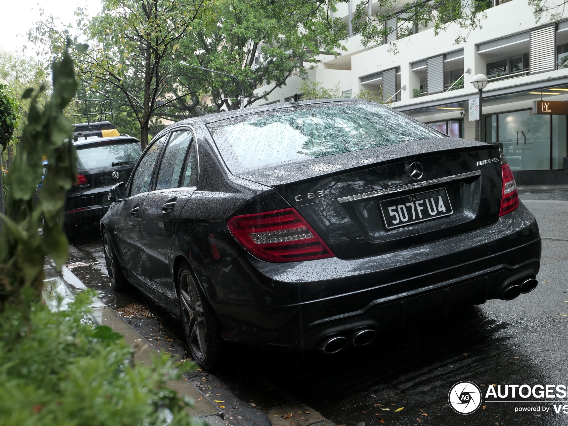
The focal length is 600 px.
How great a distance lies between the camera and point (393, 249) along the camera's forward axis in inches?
126

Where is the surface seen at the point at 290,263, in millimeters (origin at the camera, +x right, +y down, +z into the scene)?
(34, 259, 3066)

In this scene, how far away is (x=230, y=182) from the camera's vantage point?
345 centimetres

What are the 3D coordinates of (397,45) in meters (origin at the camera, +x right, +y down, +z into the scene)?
(6.13, -9.05, 32.10)

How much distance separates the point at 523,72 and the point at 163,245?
2469 cm

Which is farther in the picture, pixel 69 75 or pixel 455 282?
pixel 455 282

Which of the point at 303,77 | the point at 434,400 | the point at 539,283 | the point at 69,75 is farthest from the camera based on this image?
the point at 303,77

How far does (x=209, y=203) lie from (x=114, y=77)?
11.2 m

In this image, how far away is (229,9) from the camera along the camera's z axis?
120 ft

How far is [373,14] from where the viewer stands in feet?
55.5

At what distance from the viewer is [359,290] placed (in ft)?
10.00

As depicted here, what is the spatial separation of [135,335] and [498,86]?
24721 millimetres

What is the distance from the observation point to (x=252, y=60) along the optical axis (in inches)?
1589

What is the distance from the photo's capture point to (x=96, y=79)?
13926mm

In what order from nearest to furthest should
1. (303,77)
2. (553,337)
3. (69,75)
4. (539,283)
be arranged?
1. (69,75)
2. (553,337)
3. (539,283)
4. (303,77)

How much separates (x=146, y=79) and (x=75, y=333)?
12.8 m

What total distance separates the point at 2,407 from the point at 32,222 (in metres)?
0.44

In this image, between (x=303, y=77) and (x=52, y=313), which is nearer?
(x=52, y=313)

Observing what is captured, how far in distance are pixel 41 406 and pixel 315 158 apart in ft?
8.85

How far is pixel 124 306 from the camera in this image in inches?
229

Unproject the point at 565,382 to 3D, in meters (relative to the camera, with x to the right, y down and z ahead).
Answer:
(1.53, 0.92, 3.22)

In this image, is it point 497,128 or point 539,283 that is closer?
point 539,283

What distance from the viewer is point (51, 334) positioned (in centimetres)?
124
